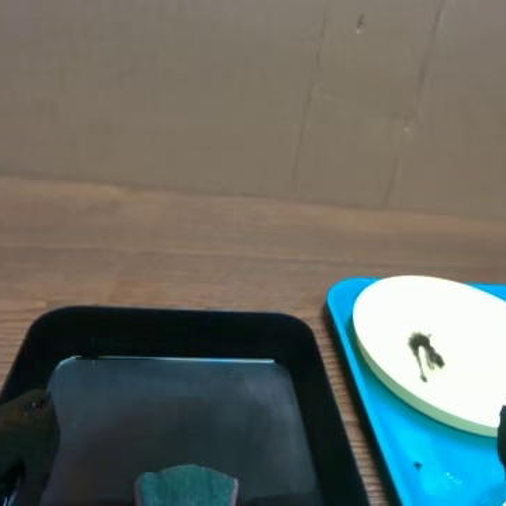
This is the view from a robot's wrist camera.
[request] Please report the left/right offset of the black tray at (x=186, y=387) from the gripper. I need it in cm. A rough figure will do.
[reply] For the black tray at (x=186, y=387): 6 centimetres left.
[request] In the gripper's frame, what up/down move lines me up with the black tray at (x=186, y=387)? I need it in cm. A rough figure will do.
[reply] You'd move 15 centimetres down.
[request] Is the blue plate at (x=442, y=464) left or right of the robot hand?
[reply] Pretty sure it's right.
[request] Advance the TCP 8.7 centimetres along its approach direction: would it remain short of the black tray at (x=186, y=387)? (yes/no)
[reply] Yes
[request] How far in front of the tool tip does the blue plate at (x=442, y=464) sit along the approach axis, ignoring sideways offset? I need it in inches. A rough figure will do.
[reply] Roughly 5 inches ahead of the tips.
